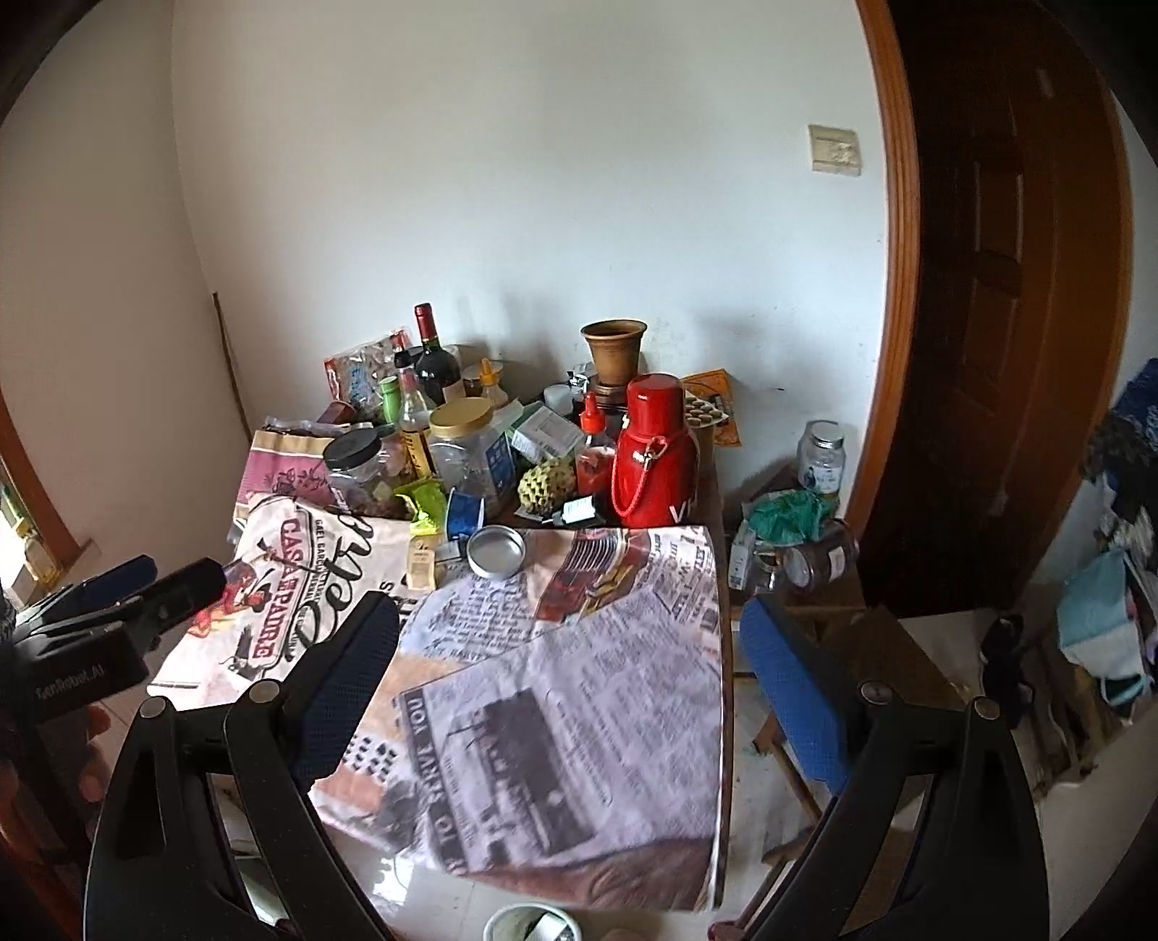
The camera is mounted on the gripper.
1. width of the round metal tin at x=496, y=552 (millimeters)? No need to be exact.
77 millimetres
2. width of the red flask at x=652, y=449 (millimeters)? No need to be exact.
96 millimetres
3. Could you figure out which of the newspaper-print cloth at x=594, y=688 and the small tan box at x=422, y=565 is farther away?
The small tan box
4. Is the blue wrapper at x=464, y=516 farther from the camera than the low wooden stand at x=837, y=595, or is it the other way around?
The low wooden stand
